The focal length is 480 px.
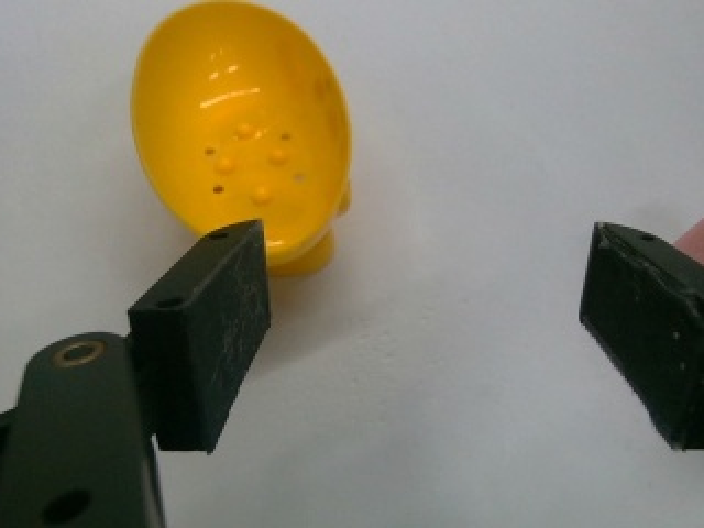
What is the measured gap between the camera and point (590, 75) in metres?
0.289

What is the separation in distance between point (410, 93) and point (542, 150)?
79 millimetres

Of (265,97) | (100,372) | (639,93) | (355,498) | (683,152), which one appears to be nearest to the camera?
(100,372)

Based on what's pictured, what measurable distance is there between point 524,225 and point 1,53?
272 millimetres

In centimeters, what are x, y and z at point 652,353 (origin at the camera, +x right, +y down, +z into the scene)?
(5.4, 1.6, 8.0)

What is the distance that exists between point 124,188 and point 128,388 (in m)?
0.170

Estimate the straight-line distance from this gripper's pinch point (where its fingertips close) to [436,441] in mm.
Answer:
92

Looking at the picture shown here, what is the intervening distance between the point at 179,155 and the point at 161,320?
131 mm

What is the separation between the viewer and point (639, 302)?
0.084 m

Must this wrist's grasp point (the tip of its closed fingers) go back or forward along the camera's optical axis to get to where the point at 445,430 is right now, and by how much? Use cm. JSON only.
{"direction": "forward", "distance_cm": 6.3}

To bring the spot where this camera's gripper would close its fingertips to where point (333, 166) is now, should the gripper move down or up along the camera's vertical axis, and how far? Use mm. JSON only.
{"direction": "up", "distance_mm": 32}

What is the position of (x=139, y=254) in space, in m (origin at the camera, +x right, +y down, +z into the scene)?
(-0.084, -0.004, 0.199)

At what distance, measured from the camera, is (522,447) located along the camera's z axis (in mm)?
168

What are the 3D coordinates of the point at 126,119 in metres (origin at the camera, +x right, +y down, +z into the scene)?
(-0.106, -0.069, 0.237)

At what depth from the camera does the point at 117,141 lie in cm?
22.9

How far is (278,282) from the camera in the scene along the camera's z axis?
198 mm

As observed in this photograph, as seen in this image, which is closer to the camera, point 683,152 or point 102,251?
point 102,251

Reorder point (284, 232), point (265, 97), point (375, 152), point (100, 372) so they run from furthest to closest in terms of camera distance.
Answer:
point (375, 152) → point (265, 97) → point (284, 232) → point (100, 372)

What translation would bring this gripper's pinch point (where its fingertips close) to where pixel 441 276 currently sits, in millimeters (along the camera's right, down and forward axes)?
(24, 10, 97)

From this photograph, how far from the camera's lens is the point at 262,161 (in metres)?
0.199

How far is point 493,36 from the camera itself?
0.301 meters

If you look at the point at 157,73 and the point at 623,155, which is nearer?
the point at 157,73

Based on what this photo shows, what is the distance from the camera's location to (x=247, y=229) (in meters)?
0.100

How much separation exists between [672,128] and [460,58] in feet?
0.439

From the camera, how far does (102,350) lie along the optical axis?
75 millimetres

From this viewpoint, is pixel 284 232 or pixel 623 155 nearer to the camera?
pixel 284 232
